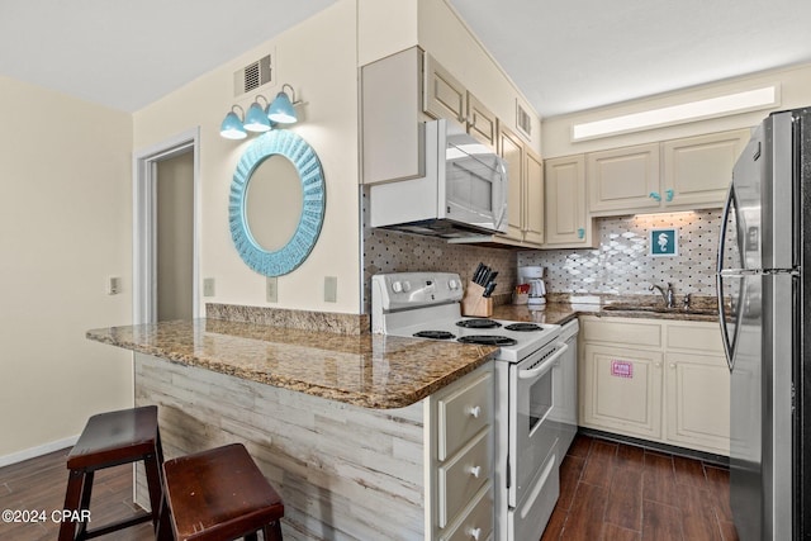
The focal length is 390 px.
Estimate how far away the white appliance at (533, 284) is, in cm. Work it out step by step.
Opposite edges: (532, 265), (532, 304)
Physical span ≈ 32.2 cm
Span in the image = 304 − 265 = 39 px
Distance from the camera = focal length × physical span ÷ span in the image = 390 × 32.2 ÷ 39 = 322.0 cm
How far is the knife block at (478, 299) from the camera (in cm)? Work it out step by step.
Opposite edges: (473, 281), (473, 317)
Physical span ≈ 21.4 cm
Span in the image = 317 − 281 = 36 px
Distance from the camera = focal length × physical span ÷ span in the image = 390 × 21.4 ÷ 36 = 231.8 cm
